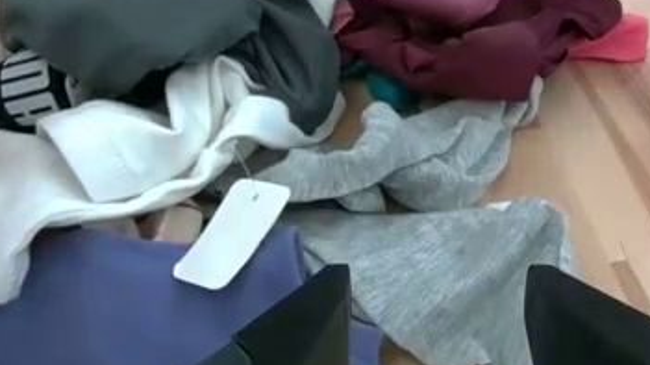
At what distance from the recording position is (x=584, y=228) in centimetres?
28.0

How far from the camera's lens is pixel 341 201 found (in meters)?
0.264

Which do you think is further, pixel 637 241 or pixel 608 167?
pixel 608 167

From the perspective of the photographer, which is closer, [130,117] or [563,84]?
[130,117]

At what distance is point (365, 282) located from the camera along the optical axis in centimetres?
23.3

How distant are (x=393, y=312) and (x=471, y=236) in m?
0.046

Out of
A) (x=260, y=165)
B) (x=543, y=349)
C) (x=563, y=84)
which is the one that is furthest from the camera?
(x=563, y=84)

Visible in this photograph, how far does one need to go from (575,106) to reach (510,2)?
0.244 feet

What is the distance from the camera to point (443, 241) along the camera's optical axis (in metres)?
0.242

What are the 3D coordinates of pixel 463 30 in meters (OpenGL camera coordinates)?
(0.083, 0.090, -0.352)

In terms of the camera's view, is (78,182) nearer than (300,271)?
No

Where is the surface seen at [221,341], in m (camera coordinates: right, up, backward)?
(-0.035, -0.055, -0.209)

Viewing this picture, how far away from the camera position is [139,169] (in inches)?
9.91

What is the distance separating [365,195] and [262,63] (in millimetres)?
90

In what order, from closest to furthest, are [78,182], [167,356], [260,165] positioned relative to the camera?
[167,356], [78,182], [260,165]

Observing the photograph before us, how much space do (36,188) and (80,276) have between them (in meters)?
0.043

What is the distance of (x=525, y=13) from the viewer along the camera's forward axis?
0.352 meters

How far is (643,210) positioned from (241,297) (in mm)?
201

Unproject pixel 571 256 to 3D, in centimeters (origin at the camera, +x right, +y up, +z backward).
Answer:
(9.8, -2.9, -22.9)

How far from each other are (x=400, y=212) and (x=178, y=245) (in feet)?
0.347

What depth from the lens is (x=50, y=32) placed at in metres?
0.288

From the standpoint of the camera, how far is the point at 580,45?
371mm

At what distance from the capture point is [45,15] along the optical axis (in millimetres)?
290
